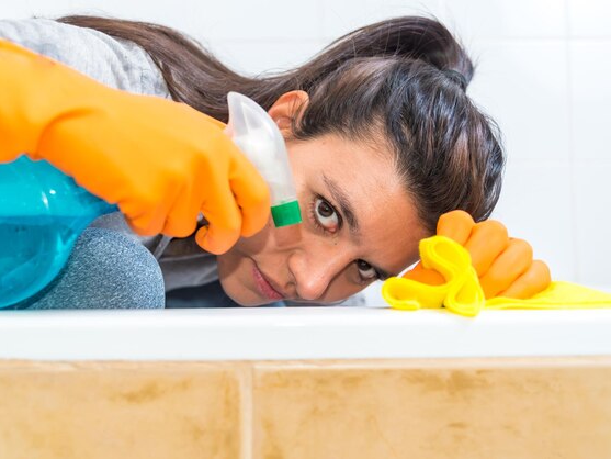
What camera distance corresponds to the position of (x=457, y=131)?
2.91ft

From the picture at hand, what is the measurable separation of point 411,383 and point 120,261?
291 mm

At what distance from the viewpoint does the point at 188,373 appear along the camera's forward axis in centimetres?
44

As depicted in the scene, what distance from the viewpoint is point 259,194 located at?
0.55 meters

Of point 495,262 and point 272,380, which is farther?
point 495,262

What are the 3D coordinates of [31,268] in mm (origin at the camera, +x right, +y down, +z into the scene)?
(-205, 29, 542)

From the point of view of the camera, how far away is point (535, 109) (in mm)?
1448

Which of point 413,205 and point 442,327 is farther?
point 413,205

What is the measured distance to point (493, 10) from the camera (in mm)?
1449

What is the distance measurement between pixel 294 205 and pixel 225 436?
0.22 metres

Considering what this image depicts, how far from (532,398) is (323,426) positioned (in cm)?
14

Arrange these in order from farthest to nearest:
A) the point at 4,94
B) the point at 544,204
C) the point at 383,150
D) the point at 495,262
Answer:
the point at 544,204 > the point at 383,150 > the point at 495,262 > the point at 4,94

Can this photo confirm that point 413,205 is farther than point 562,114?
No

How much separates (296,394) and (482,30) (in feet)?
3.86

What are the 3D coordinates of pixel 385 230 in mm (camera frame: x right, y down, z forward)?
(92, 1, 832)

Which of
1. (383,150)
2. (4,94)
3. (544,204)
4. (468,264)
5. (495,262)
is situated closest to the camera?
(4,94)

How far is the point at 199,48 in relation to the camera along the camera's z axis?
3.46 ft

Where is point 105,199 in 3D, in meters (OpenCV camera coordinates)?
(-0.14, -0.02, 0.49)

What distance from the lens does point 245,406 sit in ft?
1.47

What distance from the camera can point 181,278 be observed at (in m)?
1.15

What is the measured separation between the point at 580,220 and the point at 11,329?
1246 millimetres

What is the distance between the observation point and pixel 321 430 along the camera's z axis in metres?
0.45

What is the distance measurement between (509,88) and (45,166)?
1146 mm
